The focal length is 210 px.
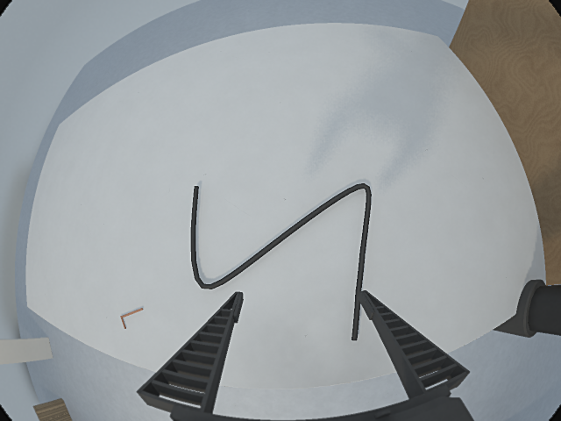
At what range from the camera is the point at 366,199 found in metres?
0.210

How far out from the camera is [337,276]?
197mm

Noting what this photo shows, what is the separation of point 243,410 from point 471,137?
1396mm

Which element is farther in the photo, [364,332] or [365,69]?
[365,69]

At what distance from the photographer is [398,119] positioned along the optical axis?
237 mm

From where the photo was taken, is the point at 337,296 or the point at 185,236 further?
the point at 185,236

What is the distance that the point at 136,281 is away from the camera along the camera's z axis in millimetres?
220

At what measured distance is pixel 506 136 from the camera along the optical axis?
0.210m

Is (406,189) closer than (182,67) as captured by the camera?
Yes

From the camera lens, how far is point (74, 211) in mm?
271

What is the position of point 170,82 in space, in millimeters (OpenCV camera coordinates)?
(-212, -246, 319)

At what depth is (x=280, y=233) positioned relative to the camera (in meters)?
0.216

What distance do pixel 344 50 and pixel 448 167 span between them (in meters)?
0.262

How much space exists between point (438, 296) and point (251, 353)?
0.212 meters

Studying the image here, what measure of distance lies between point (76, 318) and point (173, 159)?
341 millimetres

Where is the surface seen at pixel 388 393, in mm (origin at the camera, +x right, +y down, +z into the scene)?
(564, 952, 707)

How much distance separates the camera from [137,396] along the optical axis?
807 mm
